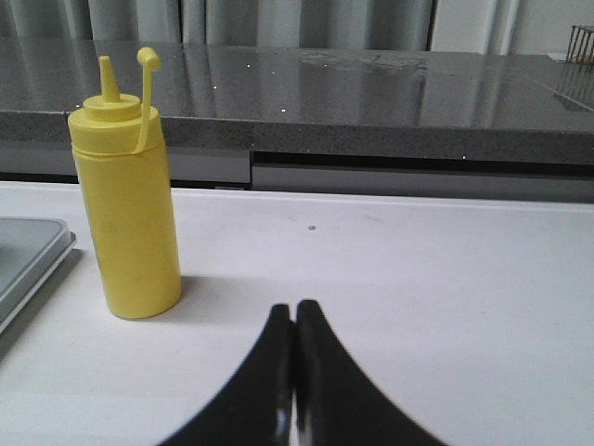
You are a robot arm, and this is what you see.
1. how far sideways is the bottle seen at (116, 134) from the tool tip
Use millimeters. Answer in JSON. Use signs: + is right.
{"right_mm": -121}
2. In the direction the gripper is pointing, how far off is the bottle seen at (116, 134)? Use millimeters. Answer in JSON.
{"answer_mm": 201}
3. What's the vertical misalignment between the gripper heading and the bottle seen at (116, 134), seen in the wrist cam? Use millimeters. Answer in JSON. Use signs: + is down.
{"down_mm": -13}
